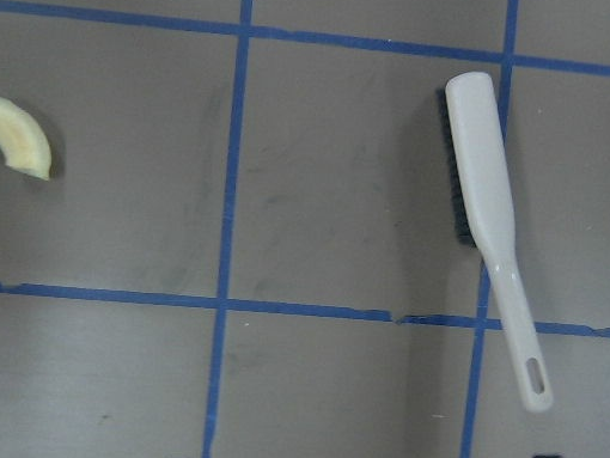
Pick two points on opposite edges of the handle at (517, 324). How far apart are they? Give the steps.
True span ≈ 12.2 cm
Edges: (502, 264), (540, 410)
Apparent span = √((540 - 502)² + (410 - 264)²) = 151 px
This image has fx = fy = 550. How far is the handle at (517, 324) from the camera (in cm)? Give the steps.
Distance = focal length × true span / apparent span = 550 × 12.2 / 151 = 44.4 cm
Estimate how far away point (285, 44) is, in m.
0.49
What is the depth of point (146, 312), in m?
0.49
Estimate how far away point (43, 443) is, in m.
0.49
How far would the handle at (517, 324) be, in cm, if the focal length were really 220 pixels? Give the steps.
Distance = focal length × true span / apparent span = 220 × 12.2 / 151 = 17.8 cm
